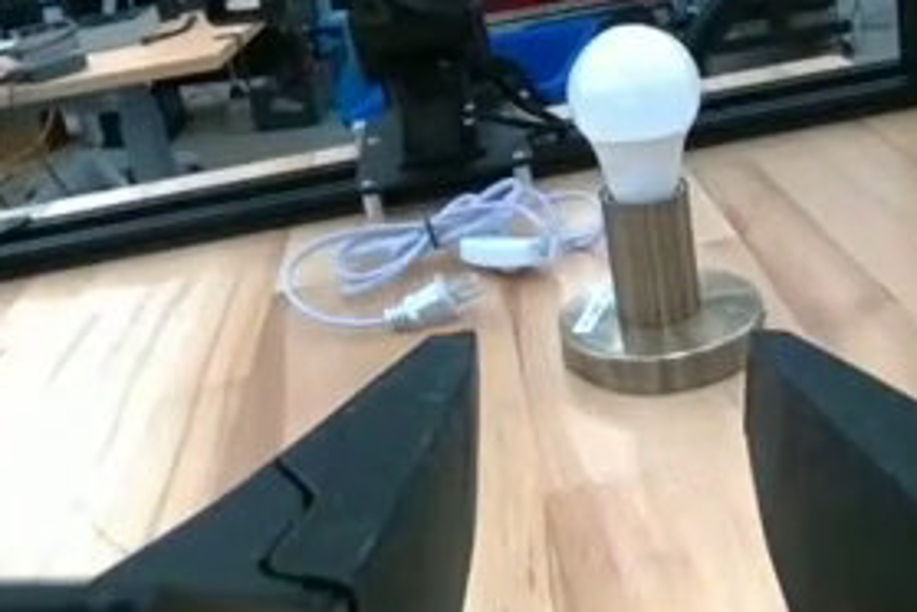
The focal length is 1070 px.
- How much jaw opening does the white ball-shaped lamp located at (632, 70) require?
A: 1 in B: 2 in
- B
- From where this photo was taken, how far away is the white ball-shaped lamp located at (632, 70)?
A: 56 in B: 18 in C: 32 in
- B
- What is the length of the white ball-shaped lamp located at (632, 70) at its widest or tallest, whichever is longer?
A: 11 in B: 3 in C: 2 in D: 6 in
- B
